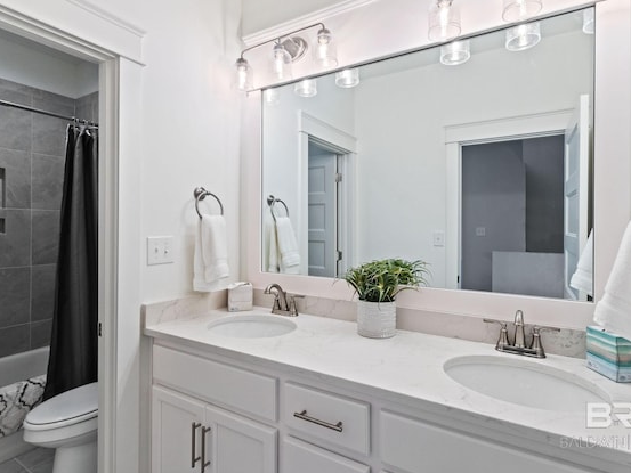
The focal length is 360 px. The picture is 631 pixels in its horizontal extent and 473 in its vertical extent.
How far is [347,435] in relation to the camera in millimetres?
974

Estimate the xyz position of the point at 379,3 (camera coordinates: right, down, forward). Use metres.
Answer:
(0.27, -0.99, 1.49)

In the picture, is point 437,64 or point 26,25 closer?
point 26,25

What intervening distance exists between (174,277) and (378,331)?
93 centimetres

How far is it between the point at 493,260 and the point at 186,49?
160 cm

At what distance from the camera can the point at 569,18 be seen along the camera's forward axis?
3.75 ft

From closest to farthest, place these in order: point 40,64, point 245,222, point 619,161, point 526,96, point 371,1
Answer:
point 619,161, point 526,96, point 371,1, point 245,222, point 40,64

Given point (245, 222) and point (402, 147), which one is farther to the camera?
point (245, 222)

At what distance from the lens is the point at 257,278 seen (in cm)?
190

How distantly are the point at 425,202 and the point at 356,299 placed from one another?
0.52m

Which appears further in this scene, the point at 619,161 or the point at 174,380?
the point at 174,380

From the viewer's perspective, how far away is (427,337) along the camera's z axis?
1309 mm

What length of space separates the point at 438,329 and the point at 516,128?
80 cm

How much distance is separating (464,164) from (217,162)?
3.82 ft

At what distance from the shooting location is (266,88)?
1866 mm

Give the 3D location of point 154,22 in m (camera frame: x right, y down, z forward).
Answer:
(-0.67, -0.89, 1.52)

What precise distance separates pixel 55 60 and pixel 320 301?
2.56 metres

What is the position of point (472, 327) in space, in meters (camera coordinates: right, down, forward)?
(0.57, 0.33, 1.26)

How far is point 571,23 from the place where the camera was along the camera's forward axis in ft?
3.75

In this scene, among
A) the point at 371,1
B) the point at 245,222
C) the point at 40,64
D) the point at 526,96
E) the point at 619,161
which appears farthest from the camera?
the point at 40,64

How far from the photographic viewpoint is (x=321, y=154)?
1758 mm

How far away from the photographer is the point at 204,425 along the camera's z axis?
4.27ft

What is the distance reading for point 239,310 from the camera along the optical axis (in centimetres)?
176
